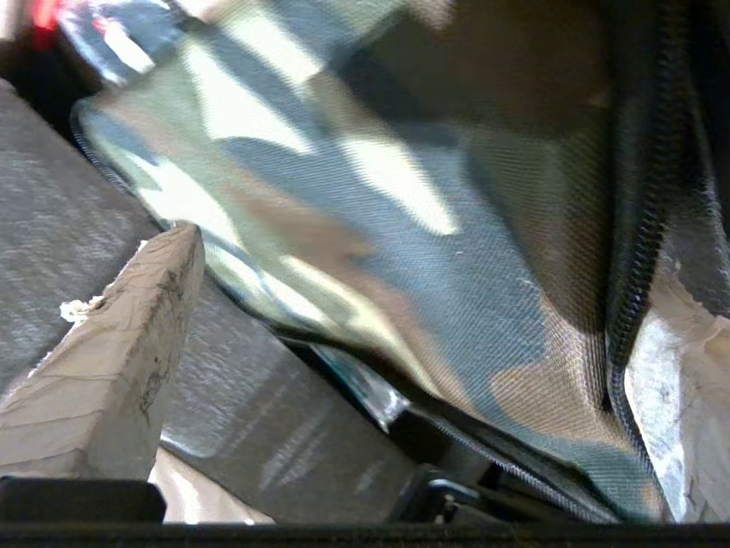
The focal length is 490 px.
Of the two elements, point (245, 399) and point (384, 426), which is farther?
point (384, 426)

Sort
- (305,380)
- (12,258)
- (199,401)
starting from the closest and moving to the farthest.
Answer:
(12,258) → (199,401) → (305,380)

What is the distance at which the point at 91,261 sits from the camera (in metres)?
0.573

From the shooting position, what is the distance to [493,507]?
1.438ft

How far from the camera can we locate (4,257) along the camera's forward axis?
0.515 meters

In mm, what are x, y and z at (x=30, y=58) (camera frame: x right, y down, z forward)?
(-400, -258, 572)

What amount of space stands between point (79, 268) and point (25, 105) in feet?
0.621

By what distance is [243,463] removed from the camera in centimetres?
72.5

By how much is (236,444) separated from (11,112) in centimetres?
51.0

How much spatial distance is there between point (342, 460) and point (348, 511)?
0.093 metres

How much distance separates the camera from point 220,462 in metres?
0.703

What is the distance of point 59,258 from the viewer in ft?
1.803

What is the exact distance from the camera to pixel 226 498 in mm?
712

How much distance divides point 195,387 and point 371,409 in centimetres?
28.7

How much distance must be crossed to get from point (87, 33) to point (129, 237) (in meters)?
0.229

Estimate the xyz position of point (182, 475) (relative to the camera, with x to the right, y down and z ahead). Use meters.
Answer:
(-0.254, 0.280, 0.672)

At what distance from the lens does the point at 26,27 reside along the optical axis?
54.3 centimetres

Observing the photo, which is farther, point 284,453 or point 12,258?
point 284,453

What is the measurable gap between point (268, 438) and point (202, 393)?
132 millimetres

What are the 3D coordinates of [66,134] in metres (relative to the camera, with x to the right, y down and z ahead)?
(-0.367, -0.171, 0.590)

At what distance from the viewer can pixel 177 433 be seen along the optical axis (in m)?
0.663

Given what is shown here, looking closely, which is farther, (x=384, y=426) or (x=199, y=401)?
(x=384, y=426)

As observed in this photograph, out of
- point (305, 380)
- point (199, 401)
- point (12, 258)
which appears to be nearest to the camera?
point (12, 258)
